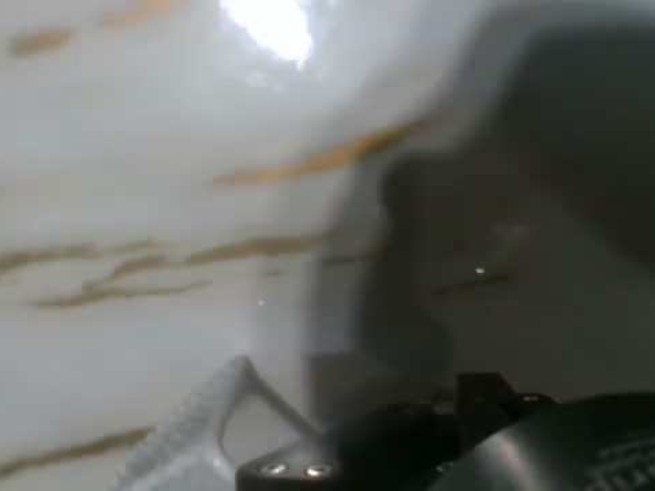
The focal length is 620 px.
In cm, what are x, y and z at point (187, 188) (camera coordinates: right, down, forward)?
(-4.8, -1.9, 21.5)

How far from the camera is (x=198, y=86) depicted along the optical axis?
204 mm

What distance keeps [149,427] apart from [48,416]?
4.0 centimetres

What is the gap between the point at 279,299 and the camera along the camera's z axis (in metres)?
0.226

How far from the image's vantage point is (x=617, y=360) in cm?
22.1

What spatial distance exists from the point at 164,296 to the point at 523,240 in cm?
13.0

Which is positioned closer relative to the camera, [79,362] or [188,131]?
[188,131]

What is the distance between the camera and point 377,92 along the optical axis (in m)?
0.199

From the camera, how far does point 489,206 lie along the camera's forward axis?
20.7cm

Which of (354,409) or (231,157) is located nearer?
(231,157)

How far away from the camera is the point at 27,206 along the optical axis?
22.3 centimetres

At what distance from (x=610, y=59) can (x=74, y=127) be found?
17.5cm

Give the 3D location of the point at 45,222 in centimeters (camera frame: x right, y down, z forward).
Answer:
(-9.8, -0.8, 22.4)

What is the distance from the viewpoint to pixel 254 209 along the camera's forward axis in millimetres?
216

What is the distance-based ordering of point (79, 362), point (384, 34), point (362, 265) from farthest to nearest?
point (79, 362), point (362, 265), point (384, 34)

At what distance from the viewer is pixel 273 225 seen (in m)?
0.217

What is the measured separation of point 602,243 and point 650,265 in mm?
19

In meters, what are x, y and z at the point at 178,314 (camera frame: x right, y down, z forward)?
(-0.055, 0.025, 0.231)

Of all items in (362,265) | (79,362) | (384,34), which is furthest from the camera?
(79,362)

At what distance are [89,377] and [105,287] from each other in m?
0.039

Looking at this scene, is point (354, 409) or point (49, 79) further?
point (354, 409)

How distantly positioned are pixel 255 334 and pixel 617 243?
5.24 inches

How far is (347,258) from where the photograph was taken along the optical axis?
0.218m
